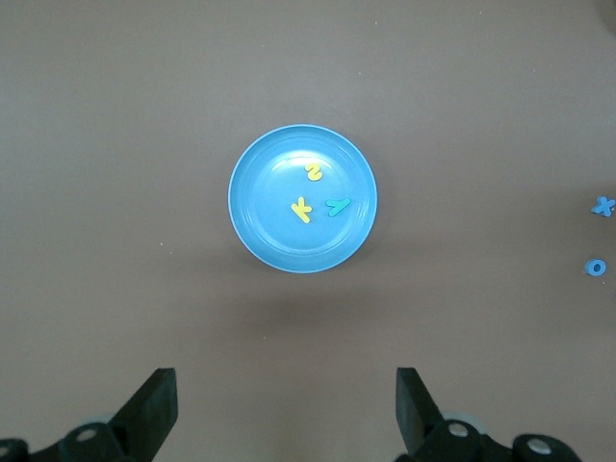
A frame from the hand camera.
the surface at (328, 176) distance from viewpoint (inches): 20
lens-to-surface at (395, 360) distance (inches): 22
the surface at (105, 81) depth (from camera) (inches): 19
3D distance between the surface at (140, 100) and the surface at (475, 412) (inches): 26
